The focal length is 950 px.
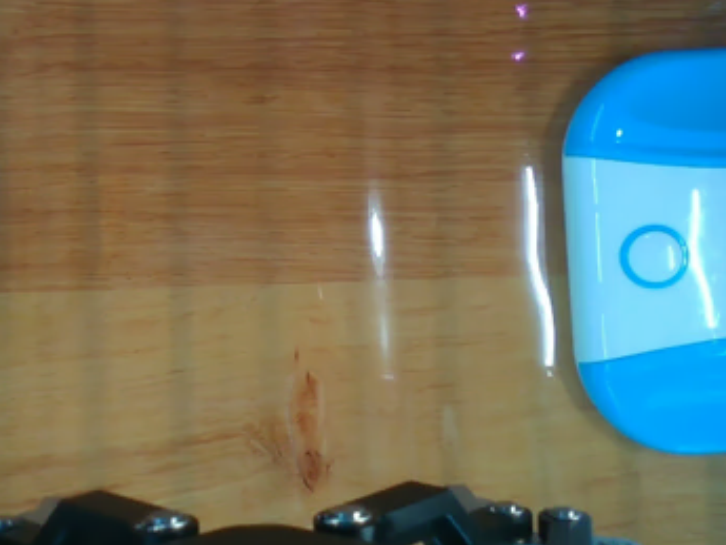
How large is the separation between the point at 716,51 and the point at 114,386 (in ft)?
0.961

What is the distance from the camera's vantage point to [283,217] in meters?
0.412

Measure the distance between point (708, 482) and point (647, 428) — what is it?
0.049 metres

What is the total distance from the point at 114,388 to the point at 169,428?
29 millimetres

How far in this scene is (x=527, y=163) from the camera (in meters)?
0.424

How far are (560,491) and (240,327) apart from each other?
157 millimetres

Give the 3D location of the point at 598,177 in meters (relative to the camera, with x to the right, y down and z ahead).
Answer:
(0.098, -0.040, 0.407)

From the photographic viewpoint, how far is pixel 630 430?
414 millimetres

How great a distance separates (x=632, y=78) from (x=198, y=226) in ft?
0.635

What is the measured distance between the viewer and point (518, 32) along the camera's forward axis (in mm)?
421

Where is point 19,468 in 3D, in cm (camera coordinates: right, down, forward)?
(-14.8, 8.4, 40.3)

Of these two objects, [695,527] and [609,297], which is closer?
[609,297]

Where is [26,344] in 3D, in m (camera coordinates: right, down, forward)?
(-0.145, 0.031, 0.401)

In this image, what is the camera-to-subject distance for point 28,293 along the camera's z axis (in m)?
0.401

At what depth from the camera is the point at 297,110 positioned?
41.1cm

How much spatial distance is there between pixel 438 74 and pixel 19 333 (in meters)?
0.214

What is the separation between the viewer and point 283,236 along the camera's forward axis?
412 millimetres

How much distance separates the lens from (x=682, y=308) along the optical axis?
40.5cm

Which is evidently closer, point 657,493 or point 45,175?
point 45,175

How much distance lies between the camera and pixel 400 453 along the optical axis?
42.2 cm
